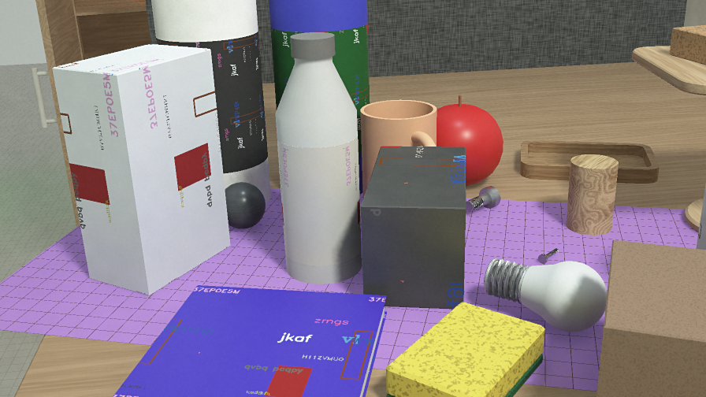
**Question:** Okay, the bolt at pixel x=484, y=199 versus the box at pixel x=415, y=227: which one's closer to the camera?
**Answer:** box

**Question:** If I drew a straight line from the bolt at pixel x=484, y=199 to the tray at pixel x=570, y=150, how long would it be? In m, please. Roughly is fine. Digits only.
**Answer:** 0.19

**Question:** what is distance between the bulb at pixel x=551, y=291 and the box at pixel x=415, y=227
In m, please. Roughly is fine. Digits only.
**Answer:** 0.09

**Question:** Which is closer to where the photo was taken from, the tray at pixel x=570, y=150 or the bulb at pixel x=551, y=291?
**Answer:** bulb

